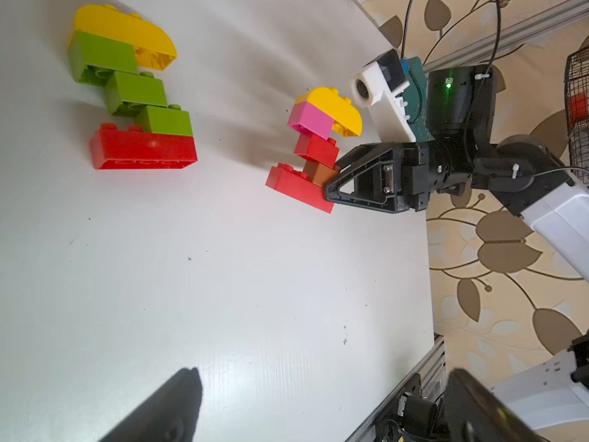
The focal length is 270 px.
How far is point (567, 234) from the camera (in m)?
0.291
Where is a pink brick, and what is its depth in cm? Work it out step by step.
Position in the image: (309, 120)
Edges: (291, 111), (331, 131)
Span in the image = sqrt((331 - 291)^2 + (131 - 111)^2) = 45 px
True span: about 4.2 cm
Distance = focal length * true span / span in the image = 270 * 4.2 / 45 = 25.2 cm
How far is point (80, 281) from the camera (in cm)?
18.9
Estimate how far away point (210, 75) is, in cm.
27.5
